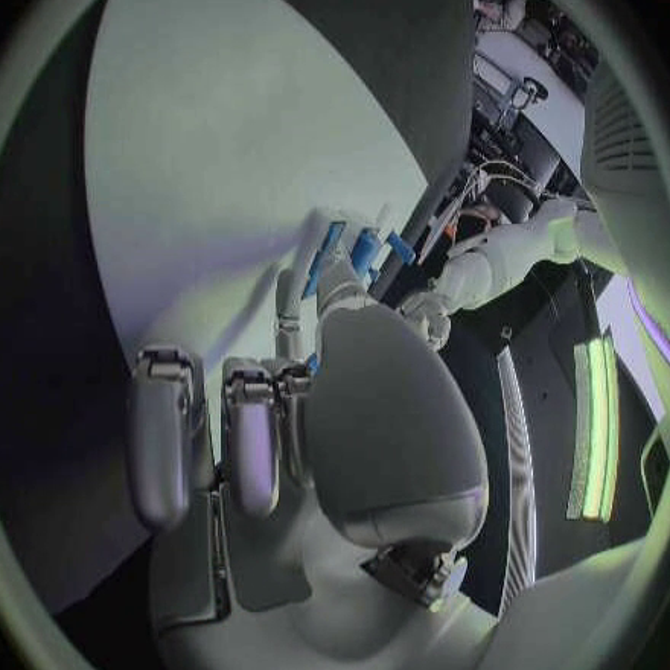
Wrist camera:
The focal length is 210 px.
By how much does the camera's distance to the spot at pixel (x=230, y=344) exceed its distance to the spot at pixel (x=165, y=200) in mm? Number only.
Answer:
83
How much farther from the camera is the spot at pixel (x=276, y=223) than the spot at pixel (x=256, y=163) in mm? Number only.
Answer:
31
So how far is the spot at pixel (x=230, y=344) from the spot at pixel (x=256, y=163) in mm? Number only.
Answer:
96
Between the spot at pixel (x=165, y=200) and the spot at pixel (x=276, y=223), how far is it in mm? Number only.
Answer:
59
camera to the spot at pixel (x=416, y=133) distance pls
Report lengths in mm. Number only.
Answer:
154
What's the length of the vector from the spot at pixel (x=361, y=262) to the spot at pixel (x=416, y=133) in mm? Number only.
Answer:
123
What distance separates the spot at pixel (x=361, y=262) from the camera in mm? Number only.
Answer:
164
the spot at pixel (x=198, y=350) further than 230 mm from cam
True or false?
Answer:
false
